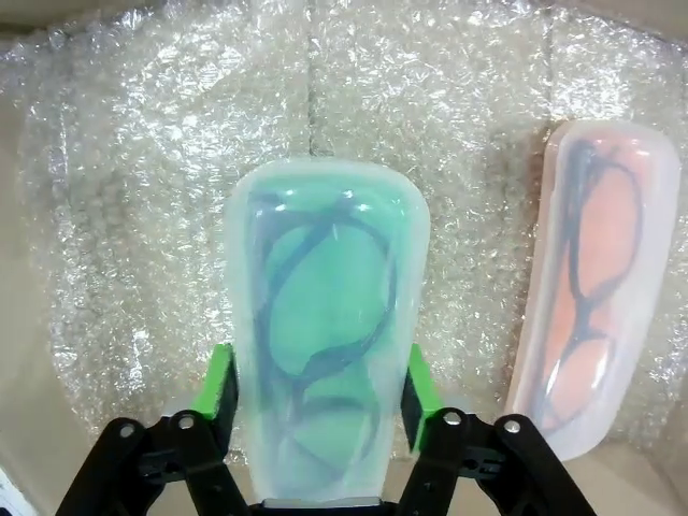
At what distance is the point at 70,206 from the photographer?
0.144 m

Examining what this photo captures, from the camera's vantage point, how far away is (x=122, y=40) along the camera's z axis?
0.403 ft

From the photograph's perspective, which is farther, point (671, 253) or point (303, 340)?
point (671, 253)

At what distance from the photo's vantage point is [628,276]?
0.136 metres

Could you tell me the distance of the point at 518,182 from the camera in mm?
146

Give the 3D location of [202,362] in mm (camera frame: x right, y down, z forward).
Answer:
(-73, 50, 186)

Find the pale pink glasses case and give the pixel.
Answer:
(598, 290)

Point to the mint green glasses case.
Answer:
[323, 323]

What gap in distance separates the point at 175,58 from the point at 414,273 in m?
0.126

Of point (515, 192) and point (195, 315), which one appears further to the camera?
point (195, 315)

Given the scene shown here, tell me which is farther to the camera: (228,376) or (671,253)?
(671,253)

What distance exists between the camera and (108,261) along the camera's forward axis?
0.537 ft

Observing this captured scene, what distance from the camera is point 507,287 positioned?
0.532 ft

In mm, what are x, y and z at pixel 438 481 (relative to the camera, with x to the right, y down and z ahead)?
(21, 48, 76)

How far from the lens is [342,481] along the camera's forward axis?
0.132m

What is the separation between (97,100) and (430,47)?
0.139 meters

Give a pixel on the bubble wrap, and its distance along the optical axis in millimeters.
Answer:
(140,215), 160 millimeters

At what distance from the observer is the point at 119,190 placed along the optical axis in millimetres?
153

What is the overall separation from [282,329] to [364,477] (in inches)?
2.71

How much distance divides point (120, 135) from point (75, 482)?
137 millimetres
